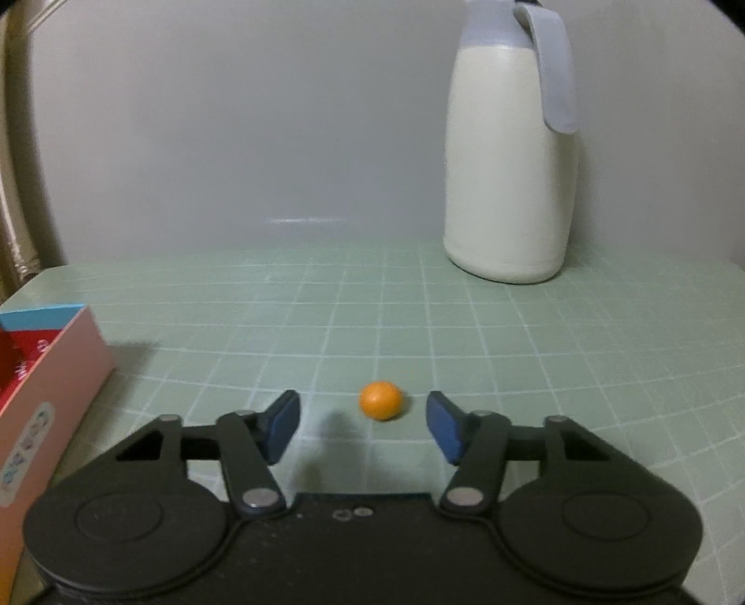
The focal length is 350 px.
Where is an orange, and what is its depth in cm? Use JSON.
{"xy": [381, 399], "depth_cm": 17.9}
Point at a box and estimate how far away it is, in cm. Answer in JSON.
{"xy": [65, 364], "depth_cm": 17.1}
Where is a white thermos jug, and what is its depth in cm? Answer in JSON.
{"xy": [511, 150], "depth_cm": 23.9}
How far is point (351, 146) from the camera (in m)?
0.381
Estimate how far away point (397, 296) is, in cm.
30.3
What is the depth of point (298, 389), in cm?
21.4
